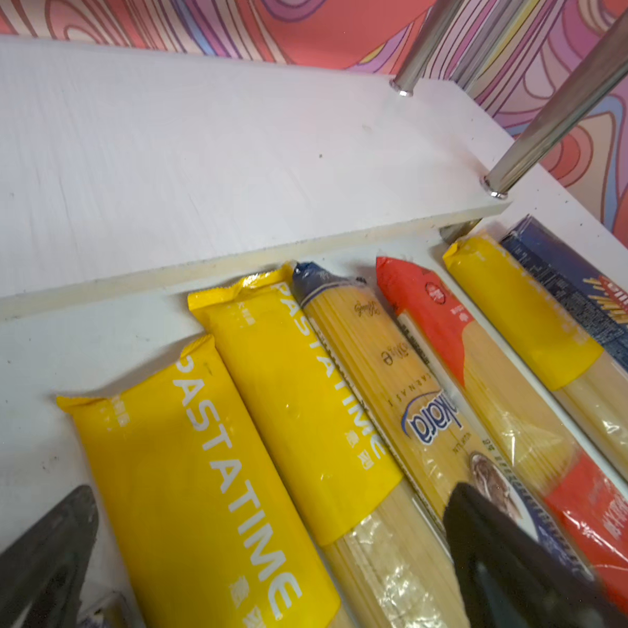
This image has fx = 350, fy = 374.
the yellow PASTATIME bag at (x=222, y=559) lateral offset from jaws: 2 centimetres left
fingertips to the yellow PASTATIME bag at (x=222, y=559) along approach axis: 3 centimetres
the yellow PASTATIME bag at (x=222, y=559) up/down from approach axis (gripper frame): 8 centimetres down
